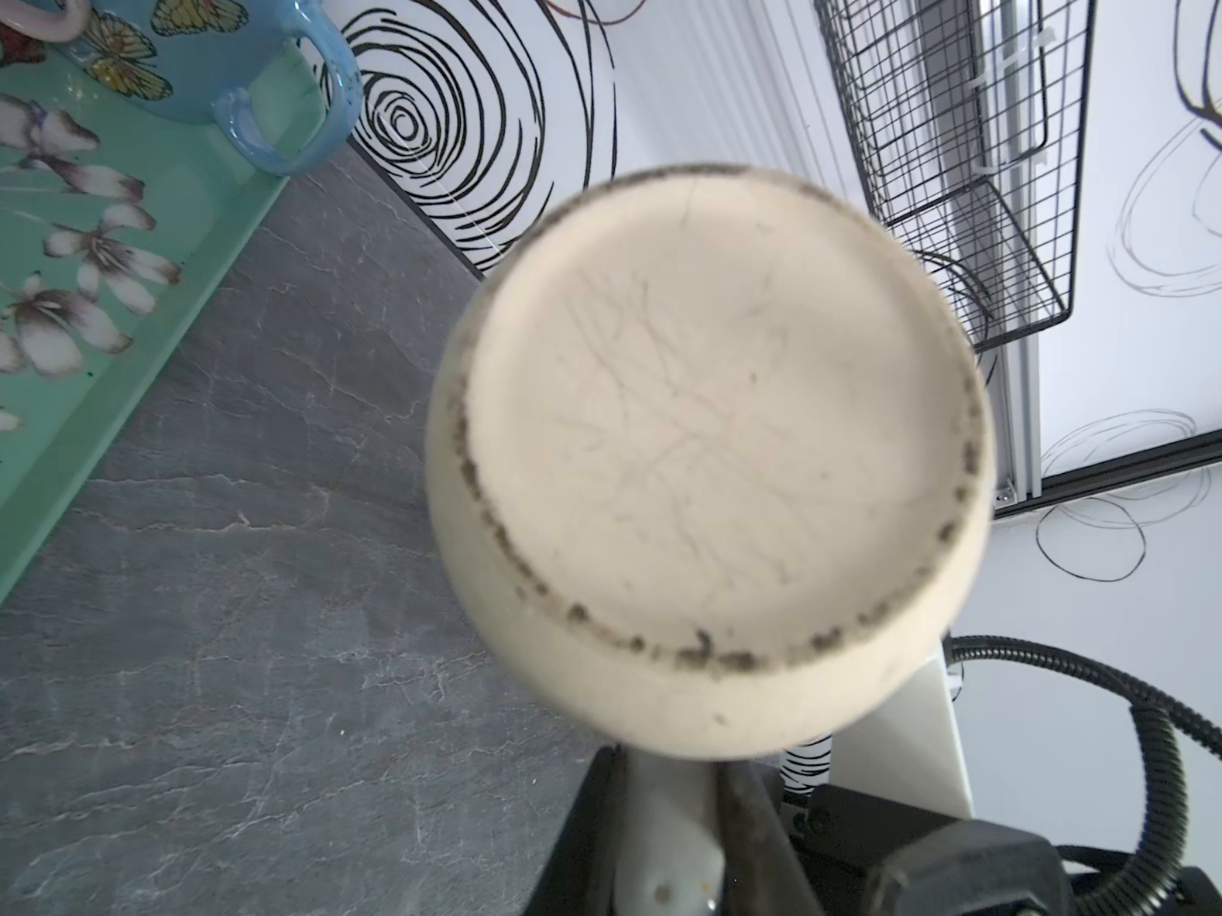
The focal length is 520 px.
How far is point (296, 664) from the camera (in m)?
0.245
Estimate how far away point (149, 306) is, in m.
0.231
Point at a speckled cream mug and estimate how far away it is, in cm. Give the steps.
Pixel: (711, 437)
Endpoints: (468, 310), (955, 614)
Size in pixels = √((955 - 468)² + (614 - 310)²) = 574 px
Real size ≈ 6.6 cm
Distance = focal length × real size / size in pixels = 520 × 6.6 / 574 = 6.0 cm
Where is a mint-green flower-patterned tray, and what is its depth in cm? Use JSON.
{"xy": [101, 207], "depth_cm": 22.6}
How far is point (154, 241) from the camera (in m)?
0.240
